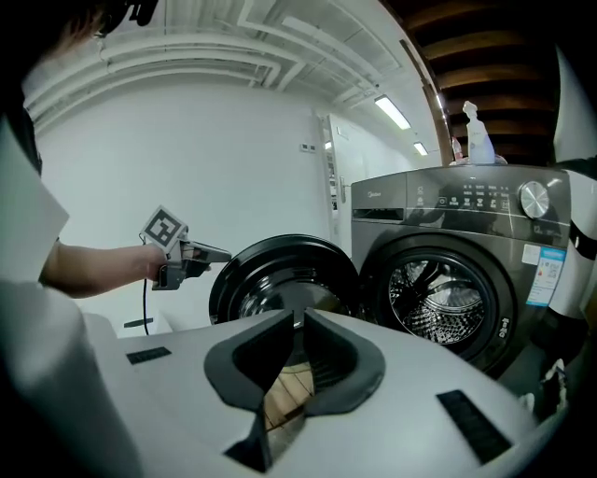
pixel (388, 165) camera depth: 2.44 meters
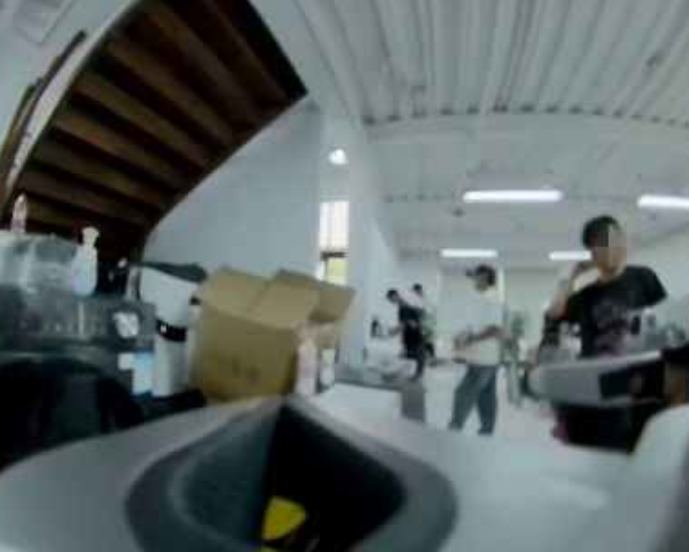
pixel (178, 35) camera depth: 0.99 meters
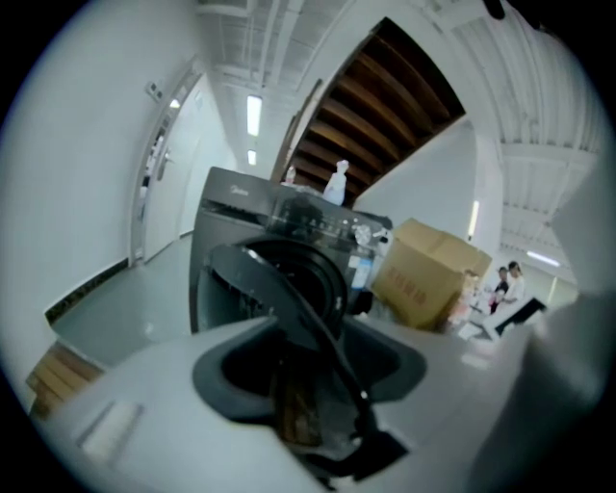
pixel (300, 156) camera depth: 1.71 meters
